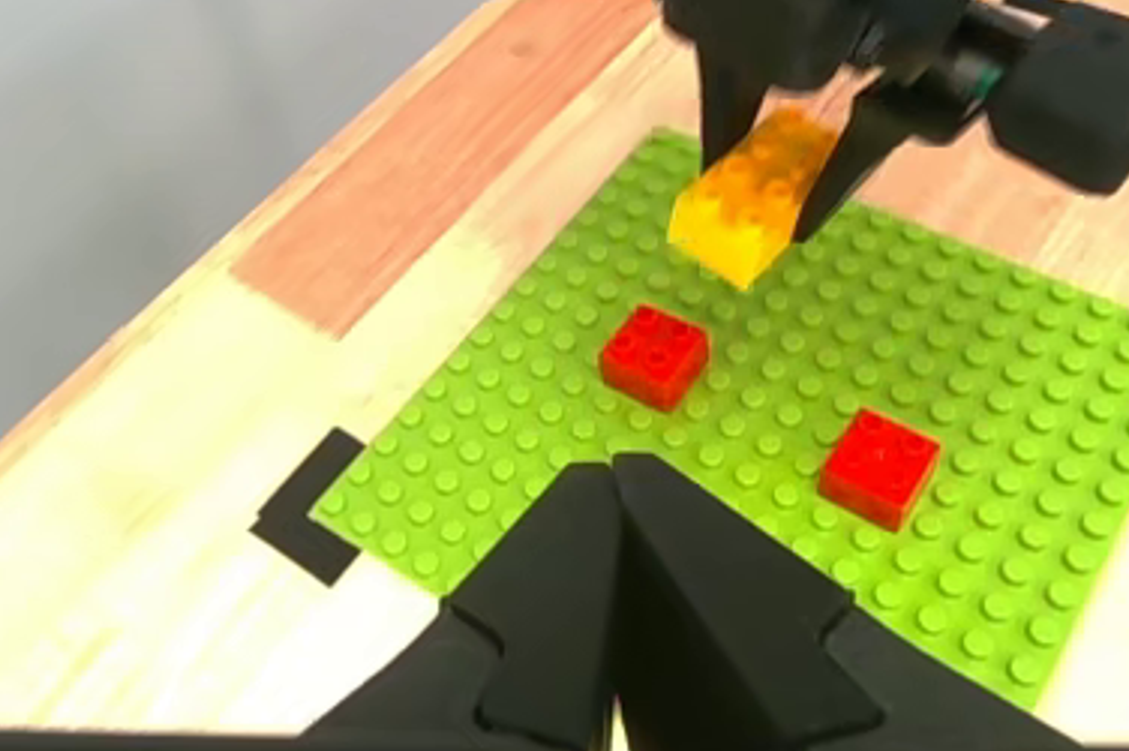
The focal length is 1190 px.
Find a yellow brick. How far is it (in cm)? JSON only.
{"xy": [737, 214], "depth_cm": 37.6}
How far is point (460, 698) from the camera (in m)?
0.061
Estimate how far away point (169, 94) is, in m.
1.203
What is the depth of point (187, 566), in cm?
46.0
